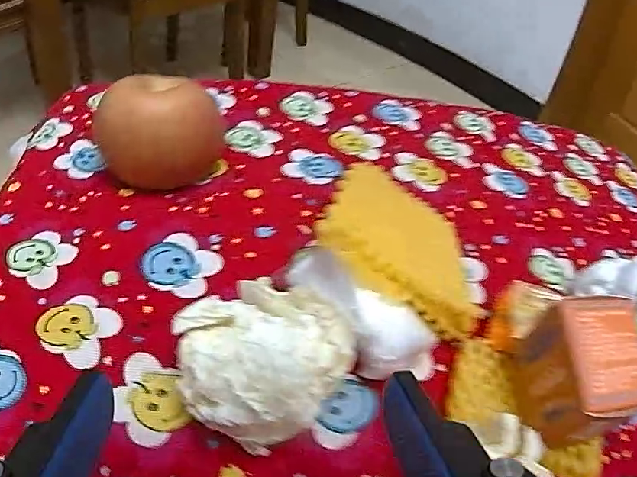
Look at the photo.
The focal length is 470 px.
[request] So how far away from us is the orange box located at <583, 378> in this picture in mm? A rough figure will do. Leave out the unit.
[reply] 132
[request] Can the hand, opened 27 mm, get around the white tissue located at <260, 361>? Answer yes or no.
[reply] no
[request] distance the white tissue located at <260, 361> and the orange box located at <583, 378>
Give it in mm. A rough figure will do. Leave out the unit.
[reply] 115
